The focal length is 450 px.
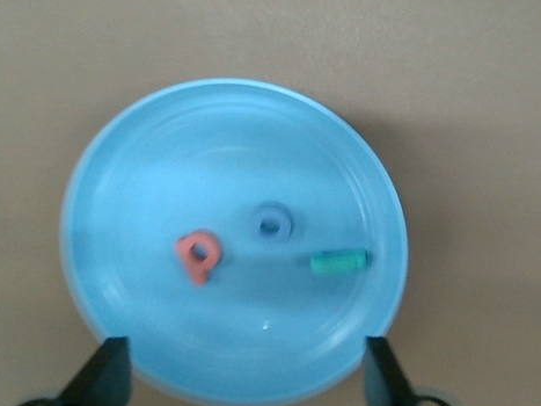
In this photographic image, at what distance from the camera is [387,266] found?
25.7 cm

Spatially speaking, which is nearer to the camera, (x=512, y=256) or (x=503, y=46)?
(x=503, y=46)

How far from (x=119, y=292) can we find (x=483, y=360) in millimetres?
235

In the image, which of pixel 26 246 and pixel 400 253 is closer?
pixel 400 253

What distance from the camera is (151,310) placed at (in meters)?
0.287

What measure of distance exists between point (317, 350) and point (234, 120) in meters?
0.149

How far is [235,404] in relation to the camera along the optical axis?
0.284 metres

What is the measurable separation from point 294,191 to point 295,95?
0.059 m

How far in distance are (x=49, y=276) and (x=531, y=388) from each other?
1.063ft

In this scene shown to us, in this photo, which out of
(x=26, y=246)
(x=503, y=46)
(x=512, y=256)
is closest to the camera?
(x=503, y=46)

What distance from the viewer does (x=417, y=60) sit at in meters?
0.245

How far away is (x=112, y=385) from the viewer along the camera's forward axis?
14.1 centimetres

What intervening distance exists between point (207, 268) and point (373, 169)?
116 mm

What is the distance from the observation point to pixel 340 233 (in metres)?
0.266

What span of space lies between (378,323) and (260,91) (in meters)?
0.148

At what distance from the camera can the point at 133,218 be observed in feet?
0.896

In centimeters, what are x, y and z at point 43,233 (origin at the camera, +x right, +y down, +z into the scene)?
(-14.7, 2.0, 29.2)

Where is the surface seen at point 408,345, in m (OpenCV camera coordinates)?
(0.089, 0.091, 0.292)

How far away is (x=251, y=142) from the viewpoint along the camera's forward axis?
0.844 feet

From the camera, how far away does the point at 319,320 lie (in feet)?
0.921

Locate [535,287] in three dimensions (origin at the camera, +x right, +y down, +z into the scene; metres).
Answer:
(0.163, 0.052, 0.275)

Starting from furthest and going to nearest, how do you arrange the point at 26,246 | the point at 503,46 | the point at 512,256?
the point at 26,246 → the point at 512,256 → the point at 503,46
